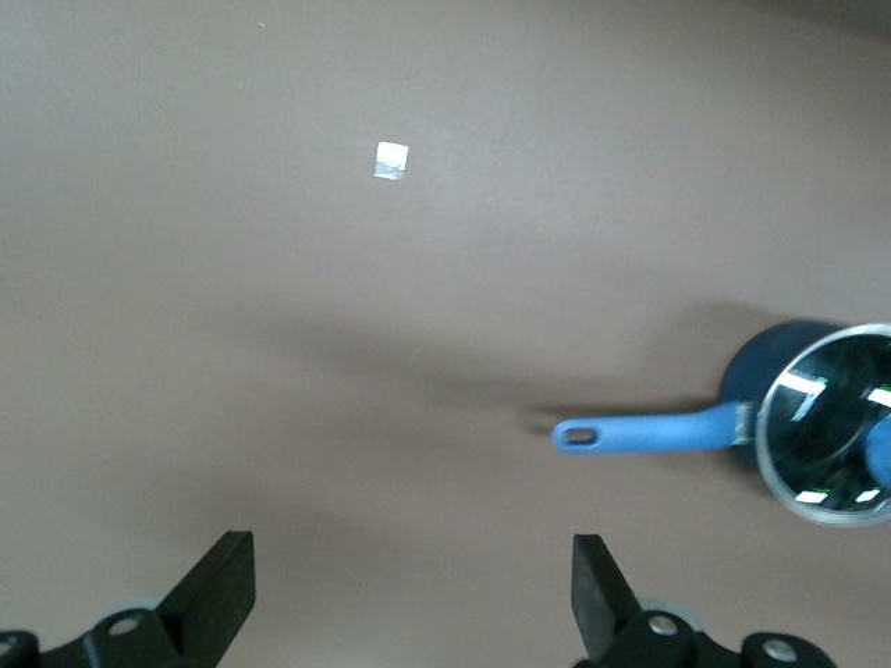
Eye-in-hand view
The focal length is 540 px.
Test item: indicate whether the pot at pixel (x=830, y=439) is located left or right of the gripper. With the gripper as reference, the pot at pixel (x=830, y=439) sits to the right.
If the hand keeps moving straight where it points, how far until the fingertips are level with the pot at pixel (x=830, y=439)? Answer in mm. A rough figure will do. Depth-wise, along the approach, the pot at pixel (x=830, y=439) lies in front of the fingers by 285 mm.
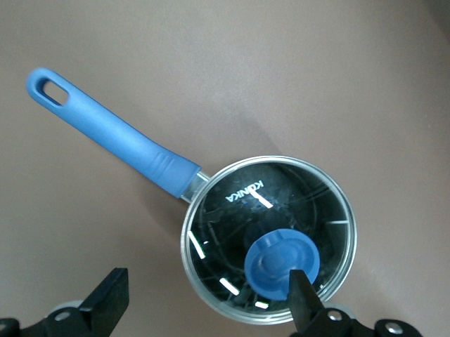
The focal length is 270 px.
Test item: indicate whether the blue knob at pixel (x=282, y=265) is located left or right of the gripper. With the gripper as reference, the blue knob at pixel (x=282, y=265) sits to the right.
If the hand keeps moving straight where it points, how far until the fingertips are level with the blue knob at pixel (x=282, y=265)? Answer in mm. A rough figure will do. Depth-wise, along the approach, the blue knob at pixel (x=282, y=265) lies in front of the fingers by 55 mm.
